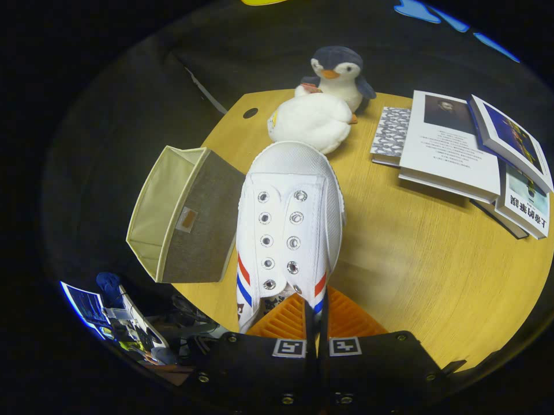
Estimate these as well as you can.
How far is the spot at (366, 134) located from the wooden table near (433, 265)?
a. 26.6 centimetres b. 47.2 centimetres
a
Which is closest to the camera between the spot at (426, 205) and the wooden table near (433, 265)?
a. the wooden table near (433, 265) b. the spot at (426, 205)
a
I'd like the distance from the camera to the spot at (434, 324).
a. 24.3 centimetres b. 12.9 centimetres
b
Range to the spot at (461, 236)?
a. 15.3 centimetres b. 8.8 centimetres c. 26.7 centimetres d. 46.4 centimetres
a
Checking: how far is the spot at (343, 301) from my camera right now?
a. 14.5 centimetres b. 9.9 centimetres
b
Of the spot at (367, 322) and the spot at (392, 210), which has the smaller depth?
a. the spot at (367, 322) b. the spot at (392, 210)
a
